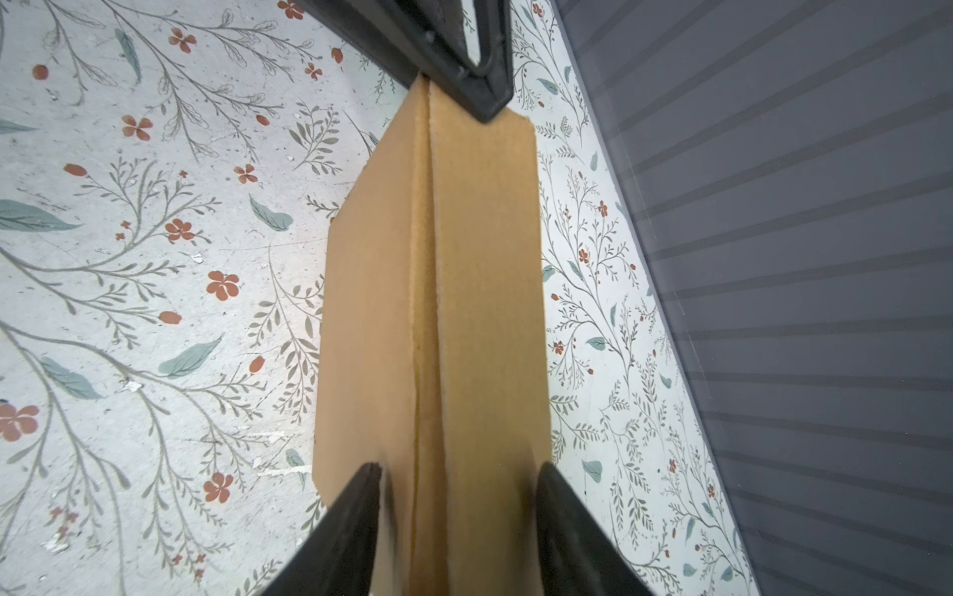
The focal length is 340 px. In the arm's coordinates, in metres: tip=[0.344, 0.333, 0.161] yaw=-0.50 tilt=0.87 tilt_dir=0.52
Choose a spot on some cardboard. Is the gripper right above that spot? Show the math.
Cardboard: pixel (435, 404)
Going straight down, the gripper lands at: (455, 481)
Error right in the picture ~ -0.012 m
Error up in the picture ~ 0.021 m
Picture right, in the arm's axes = (cos(yaw), sin(yaw)) = (cos(-0.50), sin(-0.50)) = (0.878, -0.479)
Picture up, in the arm's axes = (-sin(yaw), cos(yaw)) = (0.479, 0.878)
Move = error right * picture right + error up * picture up = -0.012 * (0.878, -0.479) + 0.021 * (0.479, 0.878) = (0.000, 0.024) m
Target = tip + move = (0.344, 0.333) + (0.000, 0.024) = (0.344, 0.357) m
Length of the move = sqrt(0.000**2 + 0.024**2) = 0.024 m
Lined up (within 0.02 m)? 0.024 >= 0.02, so no
